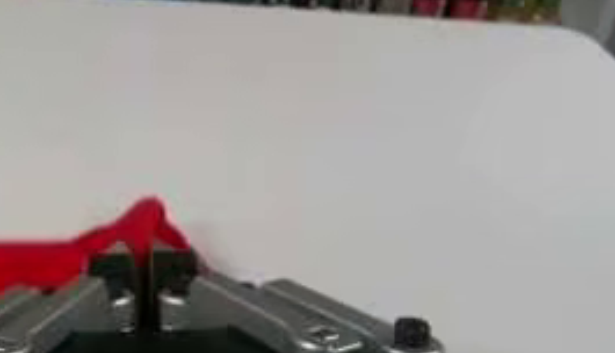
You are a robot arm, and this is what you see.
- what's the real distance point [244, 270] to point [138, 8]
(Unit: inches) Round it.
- About 12 inches, straight-line.
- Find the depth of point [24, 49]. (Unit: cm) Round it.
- Roughly 49 centimeters from the viewpoint.
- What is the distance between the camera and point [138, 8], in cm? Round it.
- Roughly 58 centimeters.
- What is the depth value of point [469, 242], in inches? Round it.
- Close to 16 inches.
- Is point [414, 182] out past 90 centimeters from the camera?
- no
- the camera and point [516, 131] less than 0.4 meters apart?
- no
